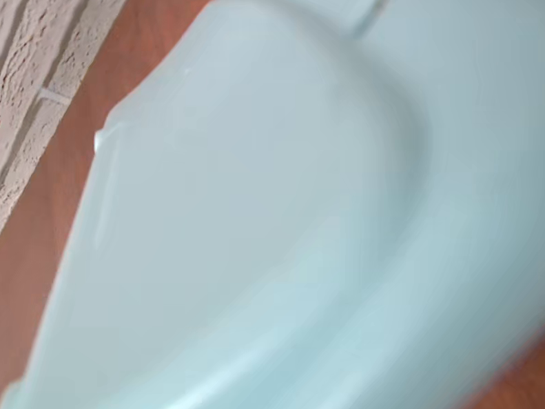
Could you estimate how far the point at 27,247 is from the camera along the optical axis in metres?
0.463

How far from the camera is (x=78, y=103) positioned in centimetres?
40.8

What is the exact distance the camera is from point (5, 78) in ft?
1.369

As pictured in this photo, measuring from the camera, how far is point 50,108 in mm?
460

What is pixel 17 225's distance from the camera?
19.70 inches
